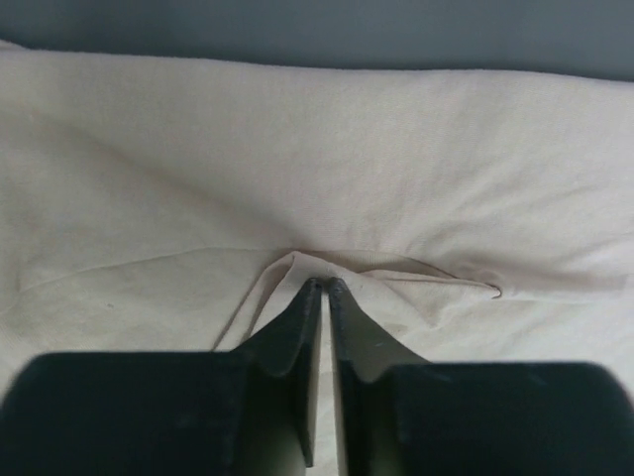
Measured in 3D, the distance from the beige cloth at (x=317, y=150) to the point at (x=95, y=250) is 0.090 metres.
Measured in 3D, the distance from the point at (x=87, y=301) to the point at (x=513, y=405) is 0.152 metres.
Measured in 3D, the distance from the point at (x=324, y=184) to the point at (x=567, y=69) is 0.121 metres.
